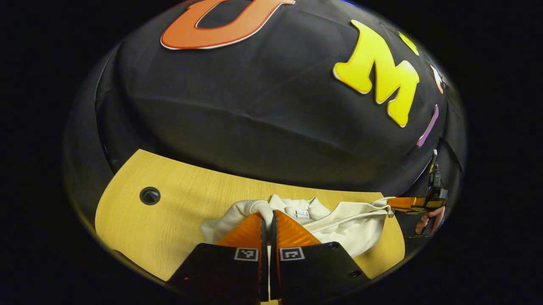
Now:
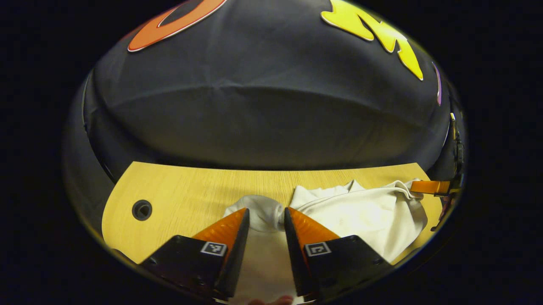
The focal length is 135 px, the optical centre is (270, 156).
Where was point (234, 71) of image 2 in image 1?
[250, 107]
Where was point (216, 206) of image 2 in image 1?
[214, 203]
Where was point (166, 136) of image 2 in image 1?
[180, 138]
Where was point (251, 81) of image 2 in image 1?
[261, 117]
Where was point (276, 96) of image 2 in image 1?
[274, 131]
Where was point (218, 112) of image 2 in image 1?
[230, 132]
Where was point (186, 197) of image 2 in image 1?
[190, 190]
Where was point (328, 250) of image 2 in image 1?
on the gripper
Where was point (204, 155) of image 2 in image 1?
[207, 159]
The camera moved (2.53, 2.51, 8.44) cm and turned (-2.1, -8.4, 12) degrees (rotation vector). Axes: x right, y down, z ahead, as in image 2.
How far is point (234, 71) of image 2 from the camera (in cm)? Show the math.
Match in image 1: (250, 107)
Lens distortion: too large to triangulate
Estimated depth: about 14.3 cm
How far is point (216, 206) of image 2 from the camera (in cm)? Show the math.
Match in image 1: (214, 203)
Lens distortion: too large to triangulate
Estimated depth: about 17.5 cm
